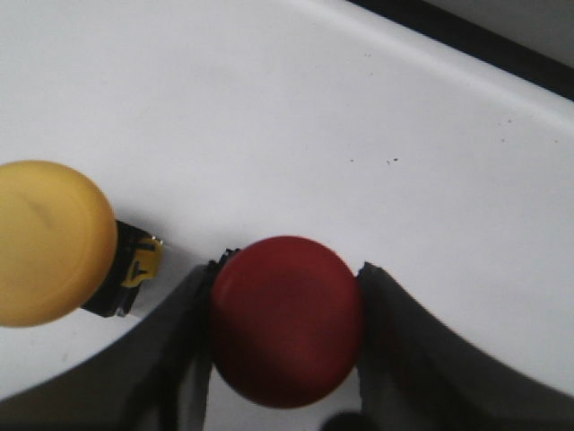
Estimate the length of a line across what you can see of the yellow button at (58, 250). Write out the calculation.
Physical span ≈ 3.5 cm
Edge pixels: (58, 163), (58, 317)
Span in pixels = 317 - 163 = 154 px
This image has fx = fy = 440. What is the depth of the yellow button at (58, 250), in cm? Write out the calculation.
Depth = focal length * physical span / span in pixels = 440 * 3.5 / 154 = 10.0 cm
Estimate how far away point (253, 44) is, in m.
0.203
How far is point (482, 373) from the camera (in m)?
0.066
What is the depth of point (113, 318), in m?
0.168
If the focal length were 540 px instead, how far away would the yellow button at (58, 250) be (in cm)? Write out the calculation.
Depth = focal length * physical span / span in pixels = 540 * 3.5 / 154 = 12.3 cm
